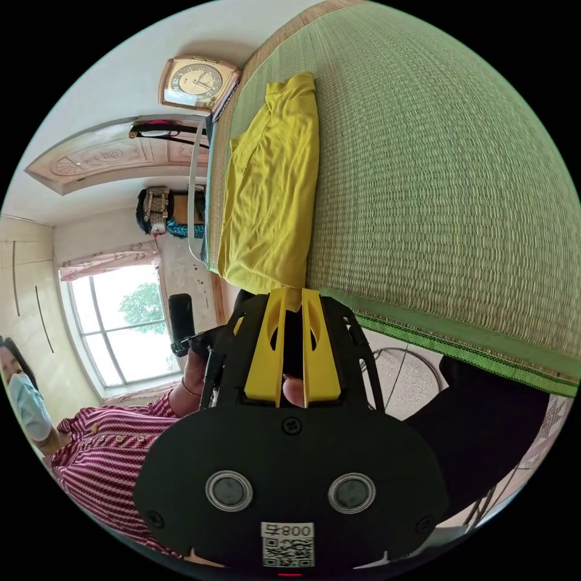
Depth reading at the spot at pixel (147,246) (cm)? 188 cm
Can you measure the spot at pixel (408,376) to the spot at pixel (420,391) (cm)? 10 cm
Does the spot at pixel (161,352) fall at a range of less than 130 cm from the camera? no
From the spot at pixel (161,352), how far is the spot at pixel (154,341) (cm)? 27 cm
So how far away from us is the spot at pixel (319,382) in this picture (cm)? 6 cm
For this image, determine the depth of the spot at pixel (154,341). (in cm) 240 cm
